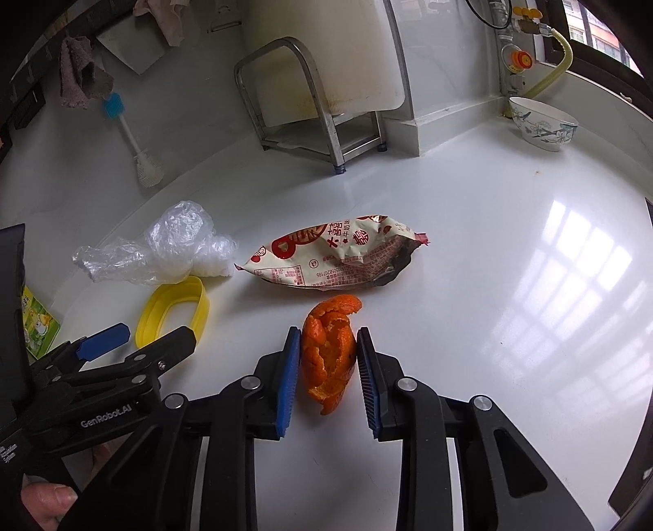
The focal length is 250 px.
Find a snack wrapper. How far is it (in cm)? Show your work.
Location: (361, 251)
Endpoints: (244, 264), (419, 246)
Size in the image = sqrt((419 - 244)**2 + (264 - 246)**2) = 176 px
Actual size ~ 10.7 cm
Depth = focal length * actual size / size in the image = 250 * 10.7 / 176 = 15.2 cm
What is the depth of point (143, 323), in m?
0.172
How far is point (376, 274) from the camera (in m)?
0.153
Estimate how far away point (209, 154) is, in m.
0.351
